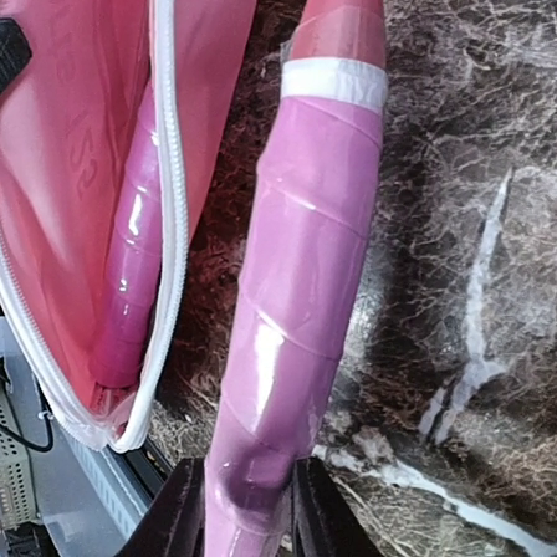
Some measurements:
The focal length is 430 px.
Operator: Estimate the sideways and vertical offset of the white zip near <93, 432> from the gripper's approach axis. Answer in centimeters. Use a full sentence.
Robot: The gripper should go 7 centimeters to the left and 6 centimeters down.
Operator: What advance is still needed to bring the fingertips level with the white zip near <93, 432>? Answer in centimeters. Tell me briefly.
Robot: Something like 6 centimeters.
